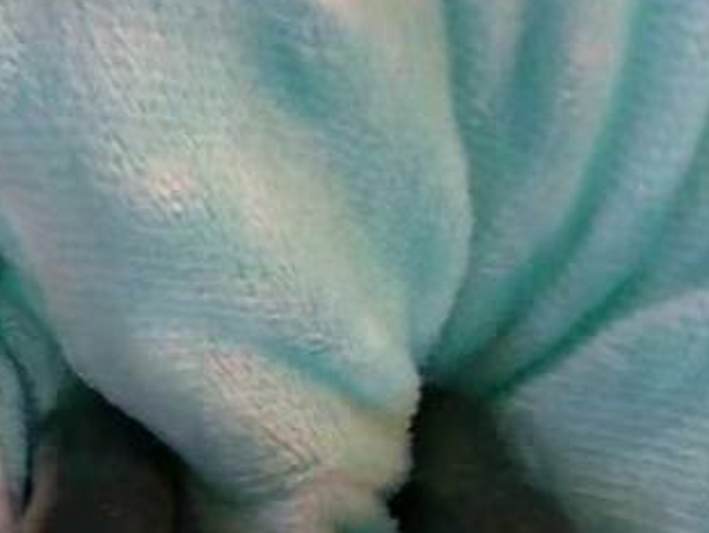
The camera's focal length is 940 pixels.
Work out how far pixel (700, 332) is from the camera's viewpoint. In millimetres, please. 86mm
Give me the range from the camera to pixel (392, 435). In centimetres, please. 8.3cm
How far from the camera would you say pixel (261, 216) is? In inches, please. 2.8in
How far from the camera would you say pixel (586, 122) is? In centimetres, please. 8.5cm
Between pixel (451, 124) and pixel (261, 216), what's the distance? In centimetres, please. 2.0cm
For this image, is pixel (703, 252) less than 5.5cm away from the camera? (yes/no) No
